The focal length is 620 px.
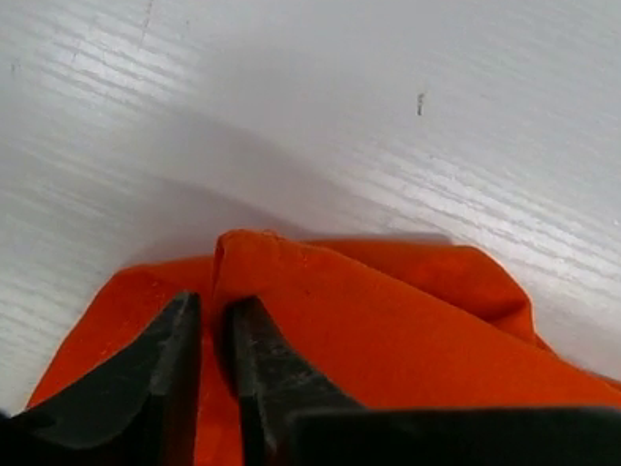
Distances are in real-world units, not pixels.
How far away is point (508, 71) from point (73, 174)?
0.425 feet

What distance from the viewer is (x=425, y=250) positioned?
0.186 metres

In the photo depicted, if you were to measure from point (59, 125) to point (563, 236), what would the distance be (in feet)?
0.507

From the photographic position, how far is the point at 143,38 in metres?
0.168

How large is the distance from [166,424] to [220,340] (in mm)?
84

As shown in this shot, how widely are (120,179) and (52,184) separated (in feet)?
0.064

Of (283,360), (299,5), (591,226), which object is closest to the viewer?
(283,360)

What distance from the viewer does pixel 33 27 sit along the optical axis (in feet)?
0.532

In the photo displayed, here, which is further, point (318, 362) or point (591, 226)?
point (591, 226)

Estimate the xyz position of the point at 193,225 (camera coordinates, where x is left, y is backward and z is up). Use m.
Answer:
(0.034, -0.179, 0.002)

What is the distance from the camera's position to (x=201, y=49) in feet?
0.561

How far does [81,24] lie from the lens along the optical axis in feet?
0.539

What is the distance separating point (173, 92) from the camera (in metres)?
0.171

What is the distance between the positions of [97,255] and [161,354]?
0.085 meters

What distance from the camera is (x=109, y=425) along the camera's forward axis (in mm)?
70

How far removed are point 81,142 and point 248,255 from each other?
57mm

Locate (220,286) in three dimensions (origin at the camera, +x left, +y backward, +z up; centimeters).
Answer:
(2.5, -17.1, -1.5)

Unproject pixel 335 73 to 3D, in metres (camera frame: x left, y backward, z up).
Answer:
(-0.007, -0.178, 0.045)

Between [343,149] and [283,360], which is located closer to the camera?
[283,360]

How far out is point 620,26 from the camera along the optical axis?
0.624 ft

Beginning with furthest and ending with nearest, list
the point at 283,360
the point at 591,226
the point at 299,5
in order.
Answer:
1. the point at 591,226
2. the point at 299,5
3. the point at 283,360

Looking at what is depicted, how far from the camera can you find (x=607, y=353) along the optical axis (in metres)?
0.209
